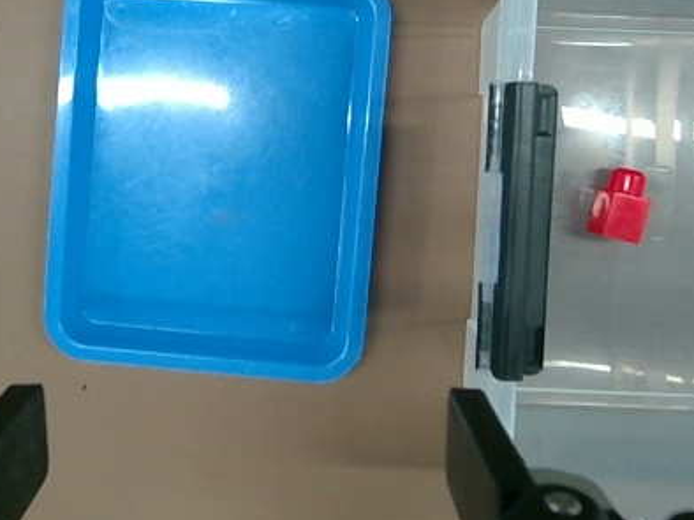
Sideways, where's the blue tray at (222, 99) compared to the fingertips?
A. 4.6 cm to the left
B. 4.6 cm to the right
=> A.
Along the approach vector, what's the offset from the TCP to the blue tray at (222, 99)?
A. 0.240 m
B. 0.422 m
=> B.
